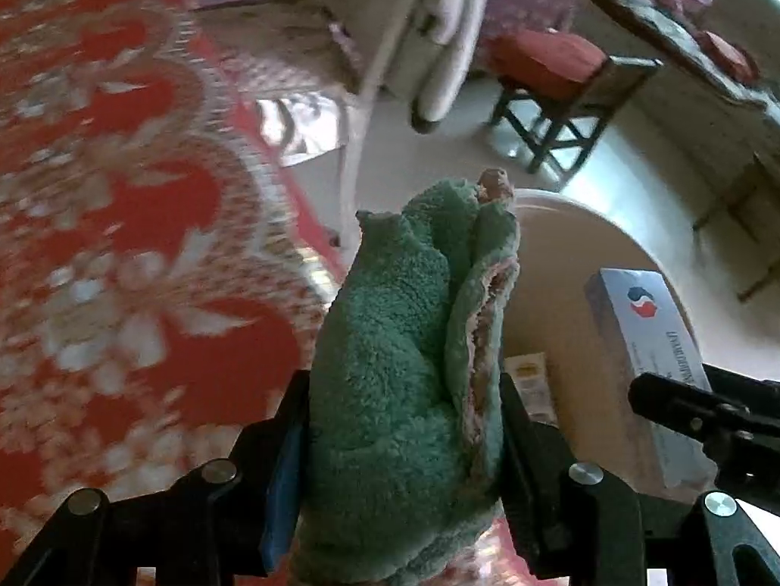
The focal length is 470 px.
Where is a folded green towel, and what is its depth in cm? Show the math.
Location: (408, 386)
Edge pixels: (308, 405), (502, 429)
Size in pixels = √((502 - 308)² + (429 - 405)²) = 195 px
Real size ≈ 4.2 cm
Distance from the camera = focal length · real size / size in pixels = 470 · 4.2 / 195 = 10.1 cm
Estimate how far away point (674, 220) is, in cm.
157.3
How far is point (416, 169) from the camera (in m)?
1.347
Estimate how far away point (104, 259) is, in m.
0.213
